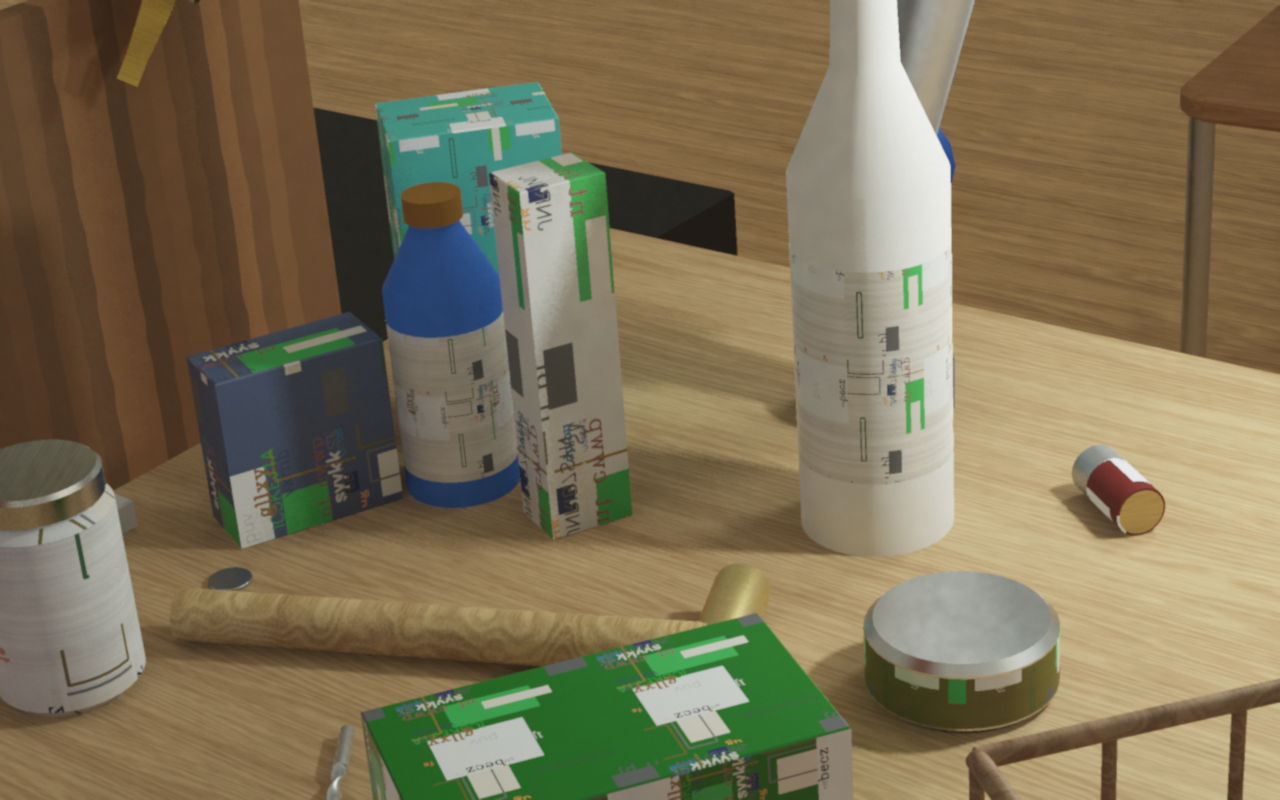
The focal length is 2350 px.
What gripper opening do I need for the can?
0.083m

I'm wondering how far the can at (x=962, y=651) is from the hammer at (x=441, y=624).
0.238m

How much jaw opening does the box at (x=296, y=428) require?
0.098m

